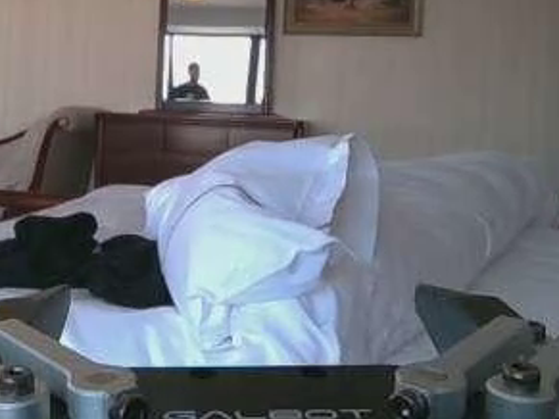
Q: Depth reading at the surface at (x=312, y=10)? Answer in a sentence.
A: Its depth is about 433.6 centimeters.
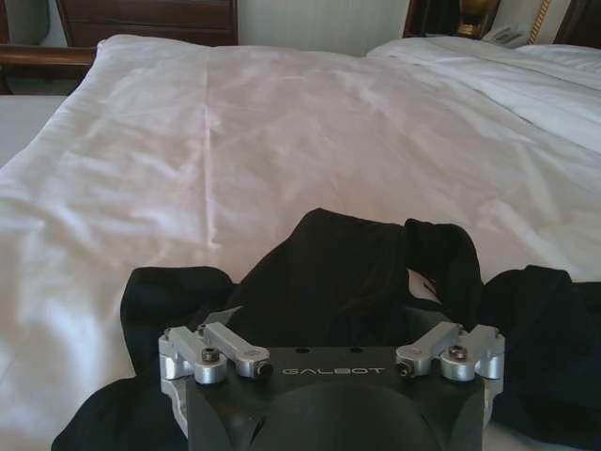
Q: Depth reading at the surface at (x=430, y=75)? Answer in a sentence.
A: Its depth is about 118.9 centimeters.
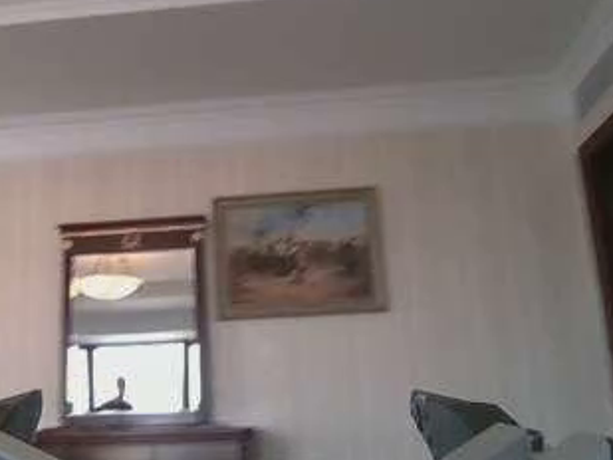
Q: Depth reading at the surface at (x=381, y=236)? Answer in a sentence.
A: Its depth is about 373.7 centimeters.
